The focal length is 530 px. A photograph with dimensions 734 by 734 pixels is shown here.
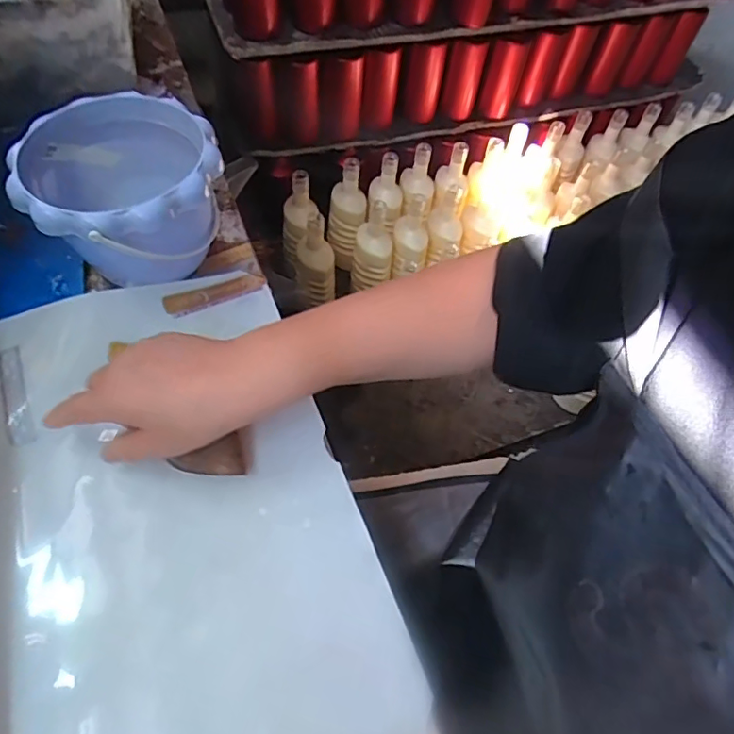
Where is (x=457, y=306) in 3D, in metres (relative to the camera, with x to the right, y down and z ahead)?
(0.064, -0.043, 0.378)

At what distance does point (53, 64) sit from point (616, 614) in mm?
692

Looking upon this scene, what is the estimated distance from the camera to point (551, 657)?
23.5 cm

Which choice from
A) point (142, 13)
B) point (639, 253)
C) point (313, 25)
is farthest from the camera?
point (313, 25)

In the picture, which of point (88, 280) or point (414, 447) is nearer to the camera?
point (88, 280)

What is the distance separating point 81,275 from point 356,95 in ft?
2.605

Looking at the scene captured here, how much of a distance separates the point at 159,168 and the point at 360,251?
0.583 m

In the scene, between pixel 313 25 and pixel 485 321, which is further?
pixel 313 25

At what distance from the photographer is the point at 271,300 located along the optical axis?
19.44 inches

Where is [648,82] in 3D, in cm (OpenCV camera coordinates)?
(75.3, -76.1, 141.4)

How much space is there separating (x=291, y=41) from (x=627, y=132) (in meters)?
0.864

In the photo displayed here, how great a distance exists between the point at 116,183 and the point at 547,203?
2.936 feet

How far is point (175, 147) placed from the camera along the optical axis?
1.605ft

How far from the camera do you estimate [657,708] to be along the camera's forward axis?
0.201 meters

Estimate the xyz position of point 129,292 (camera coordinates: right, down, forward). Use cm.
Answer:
(-20.8, -6.5, 46.9)

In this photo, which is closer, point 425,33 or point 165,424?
point 165,424

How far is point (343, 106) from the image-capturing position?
3.608 ft

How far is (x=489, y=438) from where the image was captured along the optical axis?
3.373 ft

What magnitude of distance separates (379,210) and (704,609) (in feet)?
2.959

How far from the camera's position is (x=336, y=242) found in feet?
3.885

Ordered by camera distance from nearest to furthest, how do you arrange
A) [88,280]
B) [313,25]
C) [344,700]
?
[344,700] < [88,280] < [313,25]

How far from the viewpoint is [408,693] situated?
1.097ft

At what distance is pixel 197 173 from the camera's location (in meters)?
0.414
